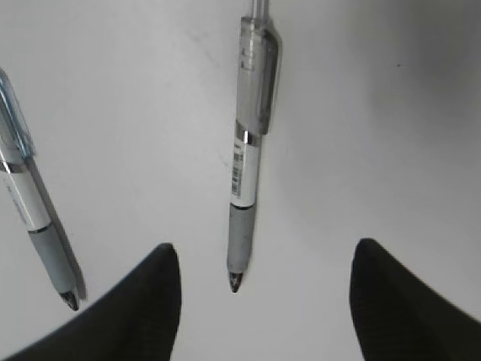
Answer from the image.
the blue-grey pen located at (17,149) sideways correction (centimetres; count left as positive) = 11.1
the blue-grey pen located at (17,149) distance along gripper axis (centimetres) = 8.1
